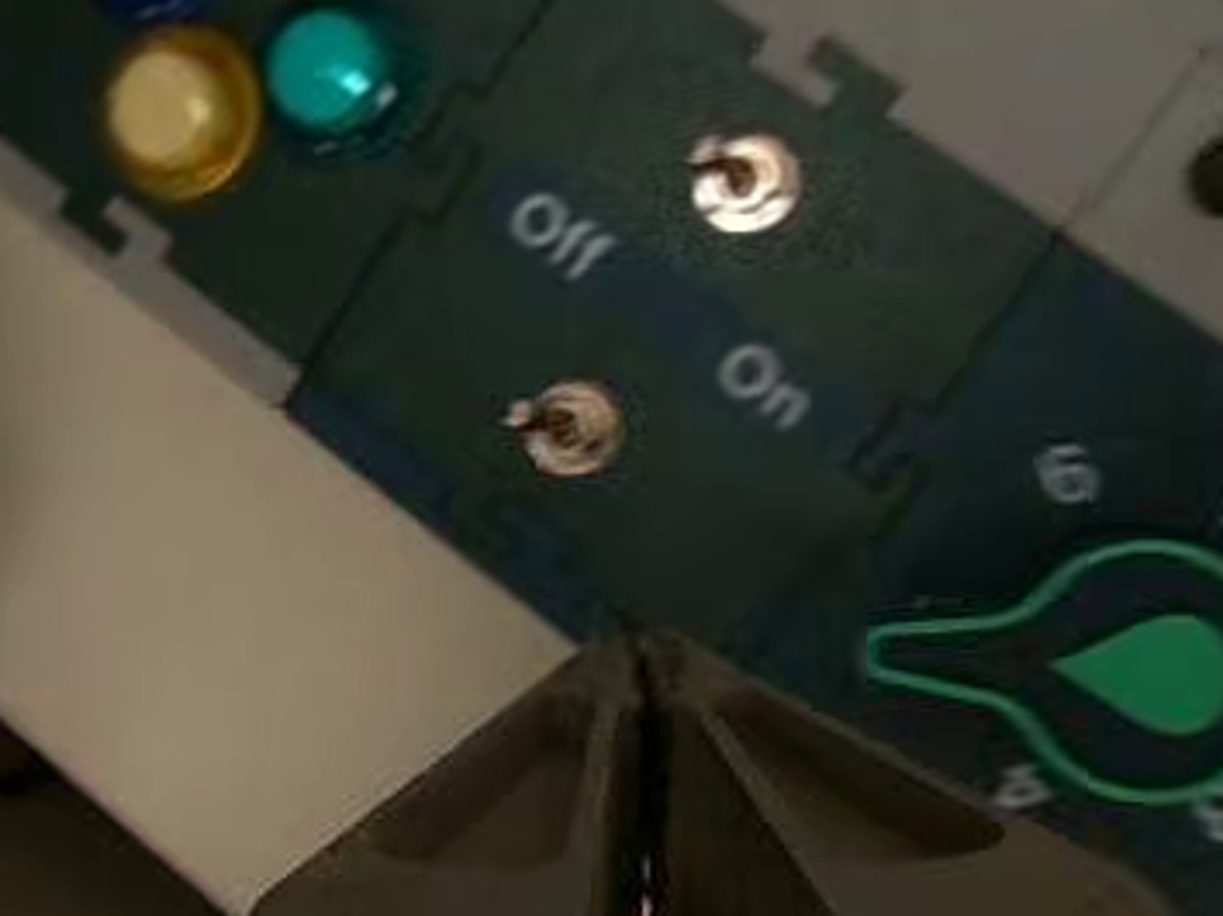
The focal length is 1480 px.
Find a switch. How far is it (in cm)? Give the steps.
Position in the image: (578, 430)
Endpoints: (513, 428), (623, 428)
Size in the image = 623 - 513 = 110 px
Real size: about 2.1 cm
Depth = focal length * real size / size in the image = 1480 * 2.1 / 110 = 28.3 cm
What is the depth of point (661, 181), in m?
0.266
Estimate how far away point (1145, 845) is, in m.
0.248
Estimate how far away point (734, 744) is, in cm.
10.8
